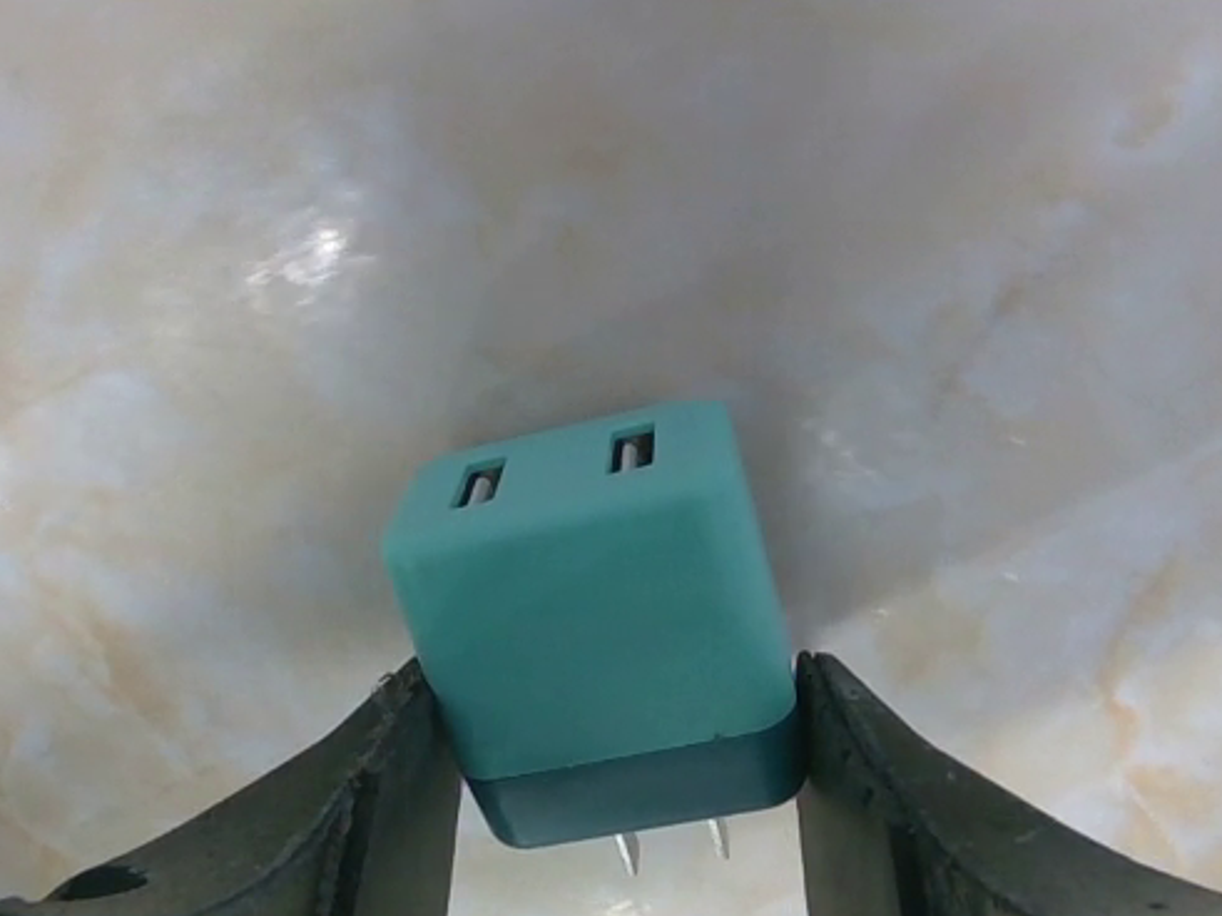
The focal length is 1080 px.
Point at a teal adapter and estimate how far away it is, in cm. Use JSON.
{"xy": [578, 571], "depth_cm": 11.3}
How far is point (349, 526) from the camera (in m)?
0.146
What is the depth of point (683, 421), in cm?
12.5
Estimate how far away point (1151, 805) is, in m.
0.175
